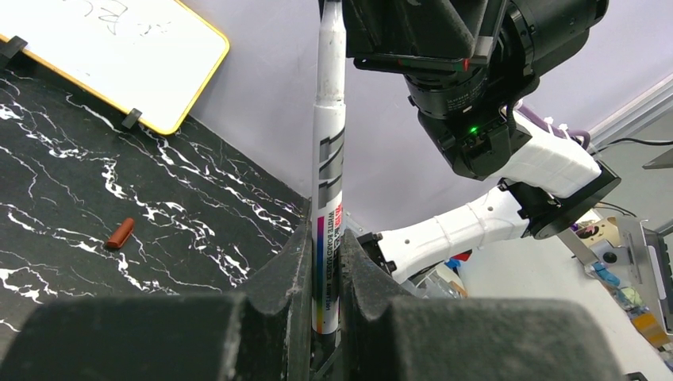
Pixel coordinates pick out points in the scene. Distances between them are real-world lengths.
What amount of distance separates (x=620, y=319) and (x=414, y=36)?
2.42 meters

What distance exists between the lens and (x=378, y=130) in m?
0.66

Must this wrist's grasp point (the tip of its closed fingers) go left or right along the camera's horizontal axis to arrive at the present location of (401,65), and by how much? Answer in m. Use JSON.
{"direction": "right", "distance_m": 0.035}

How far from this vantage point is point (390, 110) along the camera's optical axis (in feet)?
2.10

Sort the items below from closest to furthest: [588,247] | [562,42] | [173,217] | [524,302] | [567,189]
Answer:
[524,302]
[562,42]
[567,189]
[173,217]
[588,247]

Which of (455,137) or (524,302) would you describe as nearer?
(524,302)

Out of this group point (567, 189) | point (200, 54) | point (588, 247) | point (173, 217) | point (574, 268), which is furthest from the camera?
point (574, 268)

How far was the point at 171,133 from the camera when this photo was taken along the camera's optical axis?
0.52m

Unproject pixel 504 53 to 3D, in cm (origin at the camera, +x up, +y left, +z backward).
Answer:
(9.3, -11.5, -22.6)

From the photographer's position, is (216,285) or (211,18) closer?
(216,285)

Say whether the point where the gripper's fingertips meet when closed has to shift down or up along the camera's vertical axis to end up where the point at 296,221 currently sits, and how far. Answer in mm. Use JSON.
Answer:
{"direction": "down", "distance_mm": 34}

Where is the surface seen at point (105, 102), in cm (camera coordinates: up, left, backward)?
(13.5, 33.3, -50.2)

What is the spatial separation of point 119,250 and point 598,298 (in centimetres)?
245.8

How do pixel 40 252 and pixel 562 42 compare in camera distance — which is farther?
pixel 40 252

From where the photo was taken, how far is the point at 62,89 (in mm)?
464

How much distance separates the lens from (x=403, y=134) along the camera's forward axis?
2.180 ft

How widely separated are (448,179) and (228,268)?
0.47 m

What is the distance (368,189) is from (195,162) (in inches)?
14.02

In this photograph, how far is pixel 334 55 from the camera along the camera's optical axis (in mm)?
95

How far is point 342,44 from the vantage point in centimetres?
9.6

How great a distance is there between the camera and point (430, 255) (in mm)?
448

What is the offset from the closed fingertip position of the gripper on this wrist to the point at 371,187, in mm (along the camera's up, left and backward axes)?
(32, -89, -589)

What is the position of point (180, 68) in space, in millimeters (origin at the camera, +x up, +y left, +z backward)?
(196, 235, -534)

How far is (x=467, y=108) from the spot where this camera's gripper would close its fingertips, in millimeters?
162

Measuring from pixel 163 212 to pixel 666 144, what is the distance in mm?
695

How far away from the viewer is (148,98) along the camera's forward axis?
0.50m

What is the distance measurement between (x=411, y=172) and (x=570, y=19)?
0.51m
